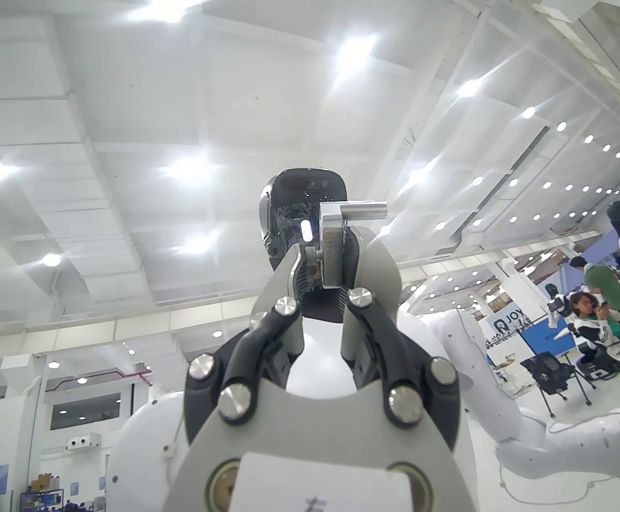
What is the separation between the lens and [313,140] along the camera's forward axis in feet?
11.241

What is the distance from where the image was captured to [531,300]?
4.612 meters

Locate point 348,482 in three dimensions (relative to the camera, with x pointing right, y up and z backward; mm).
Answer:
(6, -48, -43)

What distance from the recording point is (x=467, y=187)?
15.605 ft

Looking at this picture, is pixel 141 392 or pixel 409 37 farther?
pixel 141 392

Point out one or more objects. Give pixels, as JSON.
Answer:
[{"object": "small silver metal bracket", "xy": [340, 227]}]

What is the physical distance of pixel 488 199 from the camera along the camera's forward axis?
17.007 ft

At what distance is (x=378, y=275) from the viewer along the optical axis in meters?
0.104

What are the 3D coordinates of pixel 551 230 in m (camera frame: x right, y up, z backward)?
(6.909, 0.375, -6.561)

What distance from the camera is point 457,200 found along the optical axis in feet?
16.238

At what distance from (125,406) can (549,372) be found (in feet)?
25.842

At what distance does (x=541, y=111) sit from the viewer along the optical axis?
3.935 metres

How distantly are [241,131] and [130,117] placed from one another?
4.502ft

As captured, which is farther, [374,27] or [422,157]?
[422,157]

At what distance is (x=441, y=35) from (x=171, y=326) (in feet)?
20.253

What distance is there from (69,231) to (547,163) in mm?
8874

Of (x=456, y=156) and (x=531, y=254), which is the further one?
(x=531, y=254)

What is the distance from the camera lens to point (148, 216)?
3.467 m
